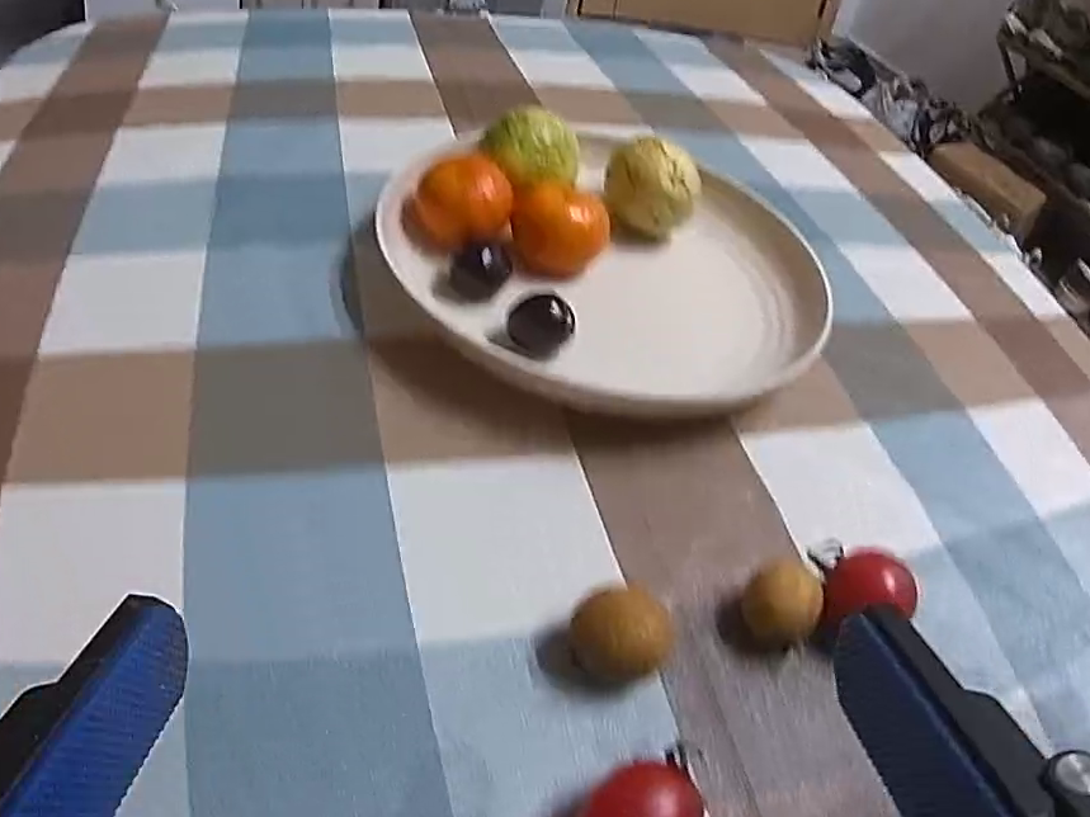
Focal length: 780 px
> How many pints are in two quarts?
Four pints.
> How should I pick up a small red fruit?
Grip it gently around its sides so that it doesn't get squashed.
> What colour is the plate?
The plate is cream.
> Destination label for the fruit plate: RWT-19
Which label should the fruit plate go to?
The fruit plate should go to RWT-19.
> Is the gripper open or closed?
It's open.
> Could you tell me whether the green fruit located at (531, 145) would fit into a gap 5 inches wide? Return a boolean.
true
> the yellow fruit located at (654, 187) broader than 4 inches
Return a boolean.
false
